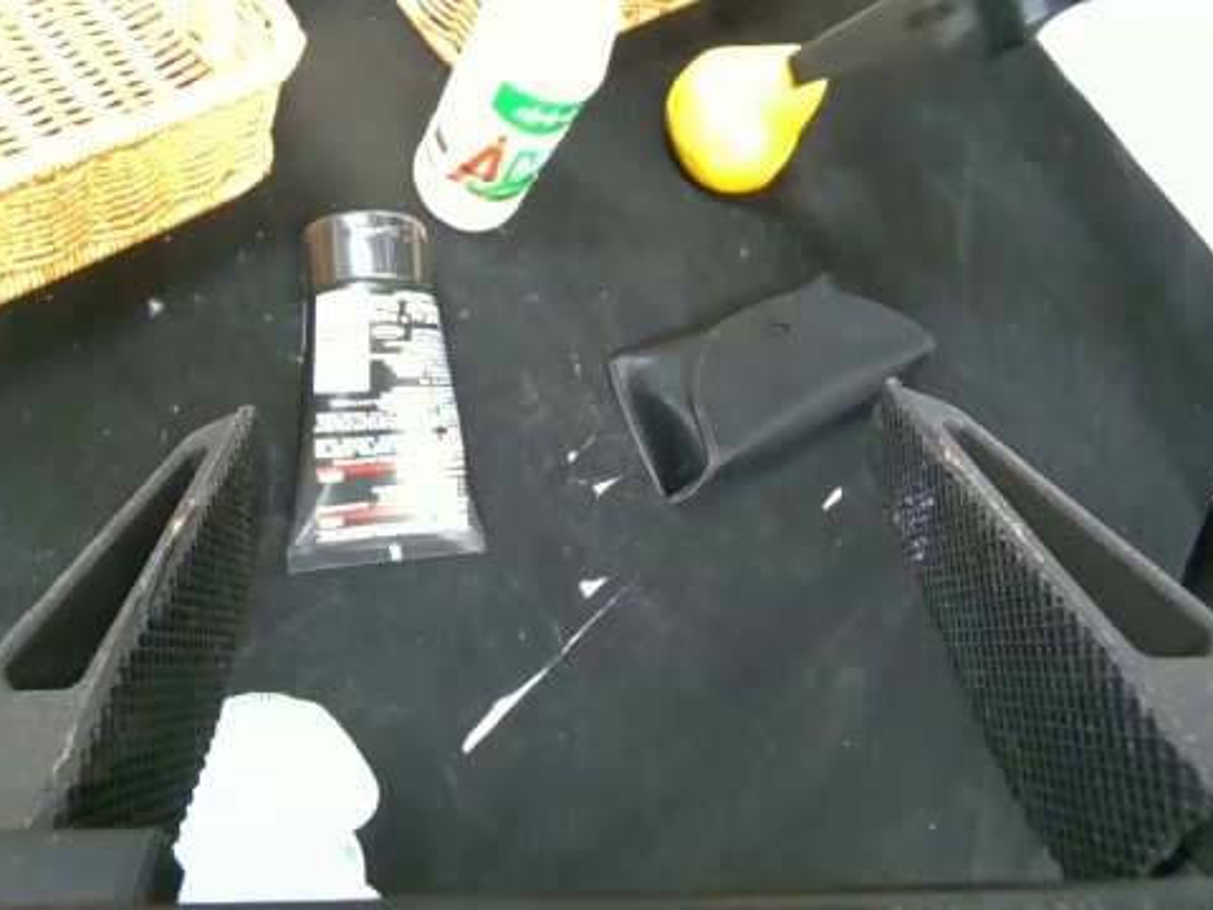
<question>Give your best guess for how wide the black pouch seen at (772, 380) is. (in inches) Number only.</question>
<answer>2.6</answer>
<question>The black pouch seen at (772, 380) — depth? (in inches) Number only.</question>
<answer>14.7</answer>
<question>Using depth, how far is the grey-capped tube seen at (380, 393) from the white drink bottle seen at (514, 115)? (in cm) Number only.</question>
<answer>11.7</answer>
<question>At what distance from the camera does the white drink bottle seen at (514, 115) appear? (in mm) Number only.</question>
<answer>308</answer>
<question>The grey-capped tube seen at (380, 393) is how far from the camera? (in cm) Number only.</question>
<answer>29.7</answer>
